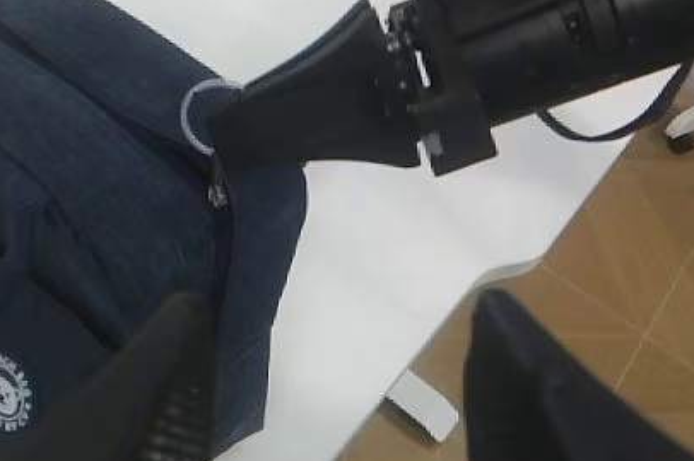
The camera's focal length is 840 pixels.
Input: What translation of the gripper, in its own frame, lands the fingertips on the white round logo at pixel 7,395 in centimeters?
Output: 13.6 centimeters left, 15.8 centimeters down and 18.9 centimeters forward
